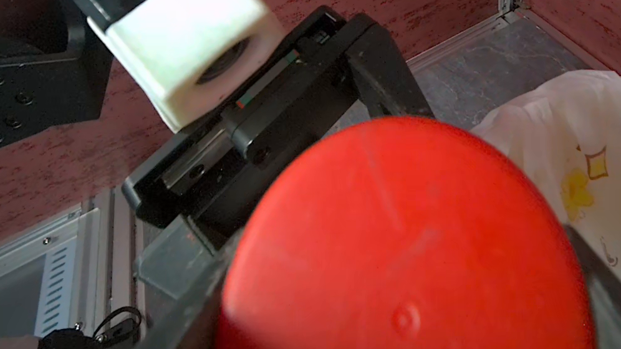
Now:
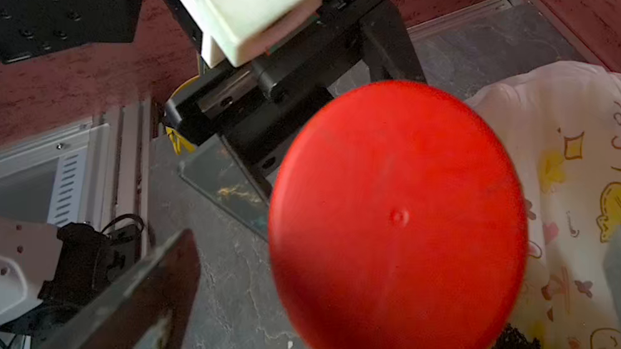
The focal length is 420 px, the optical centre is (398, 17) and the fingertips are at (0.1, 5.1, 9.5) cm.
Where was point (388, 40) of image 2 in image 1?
[381, 71]
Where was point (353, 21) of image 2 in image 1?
[338, 54]
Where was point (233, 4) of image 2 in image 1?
[156, 45]
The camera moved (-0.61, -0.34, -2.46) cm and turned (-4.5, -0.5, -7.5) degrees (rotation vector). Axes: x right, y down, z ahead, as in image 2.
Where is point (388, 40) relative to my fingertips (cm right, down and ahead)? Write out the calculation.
In image 1: (381, 71)
Lens distortion: small
With the camera's turn undone = (381, 71) rotated by (4.5, 0.5, 7.5) degrees = (380, 35)
Parallax in x = 380 - 388 = -8 px, too small to triangulate
Depth by eye ~ 19.7 cm
Right of the camera = (x - centre x) * depth / focal length = (388 - 398) * 19.7 / 420 = -0.5 cm
Down from the camera = (y - centre y) * depth / focal length = (40 - 17) * 19.7 / 420 = 1.1 cm
Offset = (right, down, depth) - fingertips = (-0.5, 1.1, 19.7) - (0.1, 5.1, 9.5) = (-0.6, -4.0, 10.2) cm
Between the fingers? no
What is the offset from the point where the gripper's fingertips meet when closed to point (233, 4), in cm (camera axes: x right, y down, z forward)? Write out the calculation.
In image 1: (156, 45)
Lens distortion: small
With the camera's turn undone = (156, 45) rotated by (4.5, 0.5, 7.5) degrees = (161, -19)
Parallax in x = 161 - 233 = -72 px
Pixels from centre = 161 - 398 = -237 px
Depth = (focal length * move right - pixels from centre * move ahead) / parallax = (420 * (-0.61) - (-237) * (-2.46)) / (-72) = (-256.2 - 583.02) / (-72) = -839.22 / (-72) = 11.7 cm
Right of the camera = (x - centre x) * depth / focal length = (233 - 398) * 11.7 / 420 = -4.6 cm
Down from the camera = (y - centre y) * depth / focal length = (4 - 17) * 11.7 / 420 = -0.4 cm
Offset = (right, down, depth) - fingertips = (-4.6, -0.4, 11.7) - (0.1, 5.1, 9.5) = (-4.7, -5.5, 2.2) cm
Between the fingers? no
